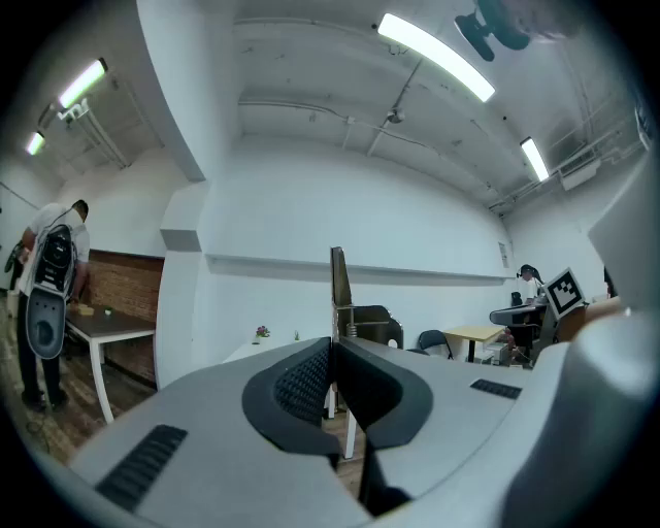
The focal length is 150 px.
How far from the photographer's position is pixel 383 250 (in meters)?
1.65

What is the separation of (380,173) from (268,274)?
1943 mm

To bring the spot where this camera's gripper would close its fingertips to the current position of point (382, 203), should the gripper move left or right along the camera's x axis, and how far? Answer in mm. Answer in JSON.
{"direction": "right", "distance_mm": 626}

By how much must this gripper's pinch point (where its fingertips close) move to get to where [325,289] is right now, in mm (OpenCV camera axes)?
(-65, 210, 1467)

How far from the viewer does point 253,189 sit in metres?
1.47

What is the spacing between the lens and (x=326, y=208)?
160.9 cm

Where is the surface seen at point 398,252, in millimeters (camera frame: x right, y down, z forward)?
(770, -131, 1692)

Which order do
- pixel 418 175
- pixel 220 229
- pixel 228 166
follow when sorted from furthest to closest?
pixel 418 175 → pixel 228 166 → pixel 220 229

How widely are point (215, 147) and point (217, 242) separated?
1.00 m

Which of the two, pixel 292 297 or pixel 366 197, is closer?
pixel 292 297

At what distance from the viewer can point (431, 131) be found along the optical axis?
1.55 meters

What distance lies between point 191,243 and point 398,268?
2.08 metres

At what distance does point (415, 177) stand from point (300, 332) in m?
2.70

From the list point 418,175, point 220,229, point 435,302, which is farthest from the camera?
point 418,175

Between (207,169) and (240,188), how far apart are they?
15.39 inches

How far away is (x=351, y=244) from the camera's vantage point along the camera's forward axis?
157.2 centimetres

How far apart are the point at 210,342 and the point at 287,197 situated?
1657 millimetres

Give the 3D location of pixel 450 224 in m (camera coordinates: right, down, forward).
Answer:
(1.879, -0.622, 2.074)

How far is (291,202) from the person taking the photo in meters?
1.53

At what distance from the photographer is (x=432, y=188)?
7.162 ft

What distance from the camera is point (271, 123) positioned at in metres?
1.56

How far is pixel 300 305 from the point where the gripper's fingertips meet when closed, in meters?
1.45

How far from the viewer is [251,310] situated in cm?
136.1

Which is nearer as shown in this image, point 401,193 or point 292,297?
point 292,297

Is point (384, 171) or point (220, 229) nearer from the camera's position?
point (220, 229)

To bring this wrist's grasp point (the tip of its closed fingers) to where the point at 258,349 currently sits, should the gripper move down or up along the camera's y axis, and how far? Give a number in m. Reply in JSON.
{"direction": "down", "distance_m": 0.631}

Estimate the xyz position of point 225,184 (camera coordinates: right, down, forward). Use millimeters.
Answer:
(-1161, -877, 1415)
